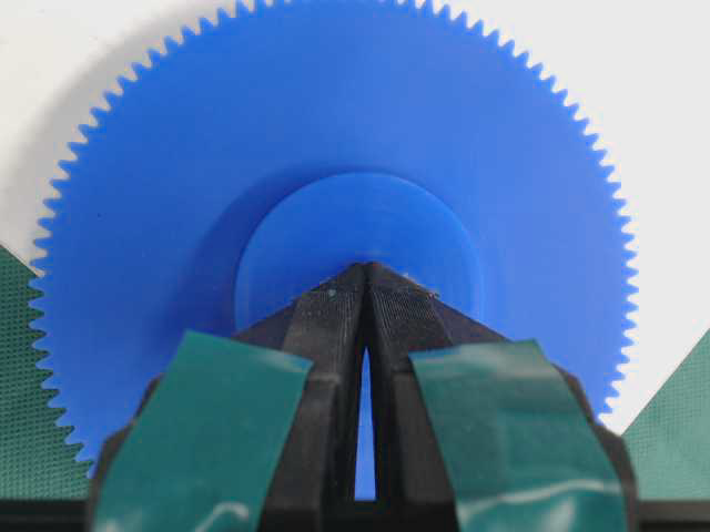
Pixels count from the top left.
### Checking: how far is point x=566, y=18 from my camera right now?
6.5 in.

### What's the z-distance of point x=624, y=71 from the camera?
6.8 in.

### how far is it point x=373, y=26 to point x=566, y=18
1.8 in.

### Estimate the camera's range to point x=373, y=26.
6.5 in.

### Tell me the distance from the camera to point x=557, y=36.
6.6 in.

### From where this photo was taken, how far away is point x=696, y=91?
7.0 in.

### Let me check the distance from point x=624, y=71 to point x=557, y=36.
0.8 in.

### Report the depth value at point x=427, y=142.
6.6 in.

